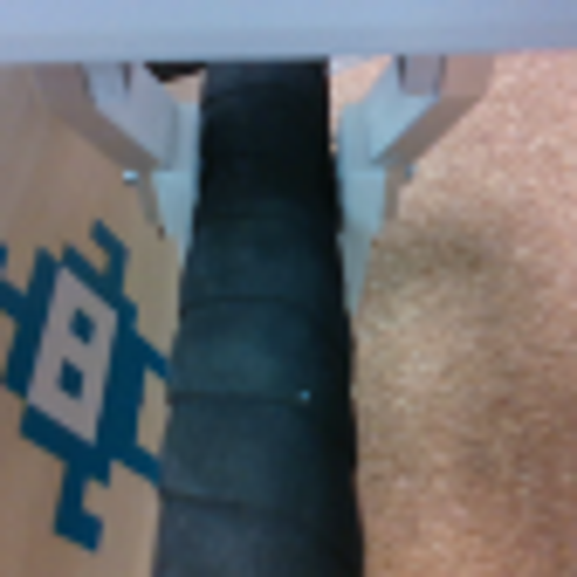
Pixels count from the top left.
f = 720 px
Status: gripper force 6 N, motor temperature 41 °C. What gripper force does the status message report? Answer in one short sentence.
The reported gripper force is 6 N.
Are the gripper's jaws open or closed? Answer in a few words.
Open, with the jaws apart.
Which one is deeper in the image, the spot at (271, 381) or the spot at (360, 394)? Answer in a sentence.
Between the spot at (271, 381) and the spot at (360, 394), the one that lies farther from the camera is the spot at (360, 394).
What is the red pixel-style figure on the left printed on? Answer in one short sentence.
The pixel-style figure is blue, not red, and it is on a pale wood-look surface.
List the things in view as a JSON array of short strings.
["grey gripper jaws", "long black banded object", "pale wood-look surface", "blue pixel-style figure", "speckled tan surface"]
